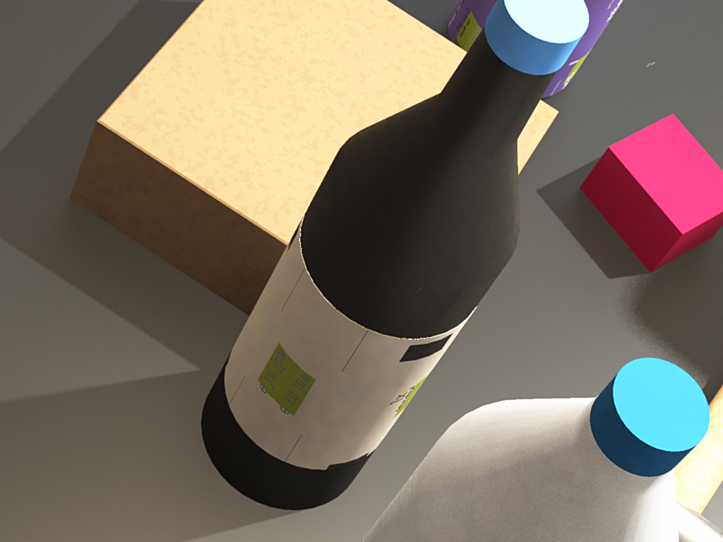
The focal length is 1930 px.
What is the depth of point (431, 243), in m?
0.691
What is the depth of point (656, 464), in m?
0.544
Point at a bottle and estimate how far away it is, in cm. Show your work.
Pixel: (384, 269)
Edge pixels: (315, 195), (489, 288)
Span in pixels = √((489 - 315)² + (288 - 195)²) = 197 px
Physical span ≈ 7.4 cm
Distance from the camera = focal length · physical span / span in pixels = 1930 · 7.4 / 197 = 72.5 cm
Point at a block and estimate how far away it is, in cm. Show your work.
Pixel: (658, 192)
Edge pixels: (615, 229), (707, 153)
Span in pixels = √((707 - 615)² + (229 - 153)²) = 119 px
Physical span ≈ 6.2 cm
Distance from the camera = focal length · physical span / span in pixels = 1930 · 6.2 / 119 = 100.6 cm
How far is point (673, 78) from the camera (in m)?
1.074
